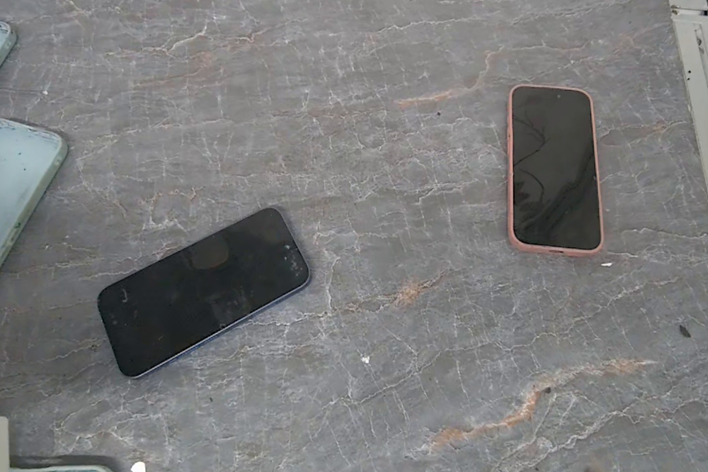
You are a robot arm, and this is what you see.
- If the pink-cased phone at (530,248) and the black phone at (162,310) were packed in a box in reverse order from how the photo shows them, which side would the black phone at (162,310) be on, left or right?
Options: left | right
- right
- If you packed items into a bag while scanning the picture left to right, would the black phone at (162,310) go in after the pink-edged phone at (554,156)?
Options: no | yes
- no
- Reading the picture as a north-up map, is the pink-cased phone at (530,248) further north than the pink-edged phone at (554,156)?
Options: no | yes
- no
